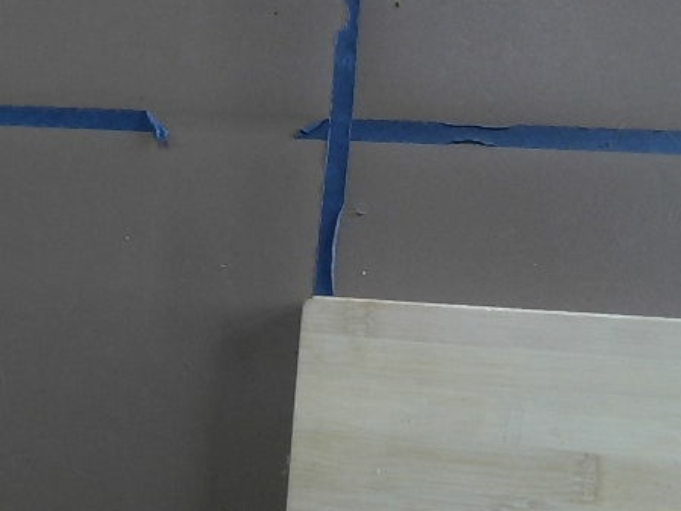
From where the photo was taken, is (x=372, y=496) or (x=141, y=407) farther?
(x=141, y=407)

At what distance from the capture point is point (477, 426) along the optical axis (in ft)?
0.908

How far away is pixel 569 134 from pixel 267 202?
0.443ft

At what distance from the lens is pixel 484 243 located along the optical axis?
30.1 cm

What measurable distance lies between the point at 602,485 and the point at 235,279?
173 millimetres

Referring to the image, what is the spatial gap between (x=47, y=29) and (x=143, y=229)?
0.365 feet

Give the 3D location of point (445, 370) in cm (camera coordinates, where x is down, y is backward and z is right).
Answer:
(4.7, -28.2, 4.2)

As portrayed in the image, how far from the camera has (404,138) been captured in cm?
31.3

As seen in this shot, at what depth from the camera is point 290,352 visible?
305mm

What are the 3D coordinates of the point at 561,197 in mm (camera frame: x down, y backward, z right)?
(-25, -300, 95)

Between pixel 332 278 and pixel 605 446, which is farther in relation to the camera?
pixel 332 278

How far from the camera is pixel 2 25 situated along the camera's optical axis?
1.127ft

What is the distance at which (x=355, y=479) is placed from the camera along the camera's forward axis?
0.279 metres

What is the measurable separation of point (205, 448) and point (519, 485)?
0.133 meters

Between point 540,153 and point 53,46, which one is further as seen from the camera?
point 53,46

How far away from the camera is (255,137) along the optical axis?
32.0 cm

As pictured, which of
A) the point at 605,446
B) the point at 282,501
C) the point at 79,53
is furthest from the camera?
the point at 79,53

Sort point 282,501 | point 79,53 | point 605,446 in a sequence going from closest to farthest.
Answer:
point 605,446
point 282,501
point 79,53

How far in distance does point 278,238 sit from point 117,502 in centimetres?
13.5

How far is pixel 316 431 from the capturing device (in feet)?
0.932

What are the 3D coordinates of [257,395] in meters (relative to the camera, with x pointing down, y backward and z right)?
(0.061, -0.304, -0.036)

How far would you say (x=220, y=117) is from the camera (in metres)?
0.324

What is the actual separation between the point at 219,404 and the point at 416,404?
0.087m
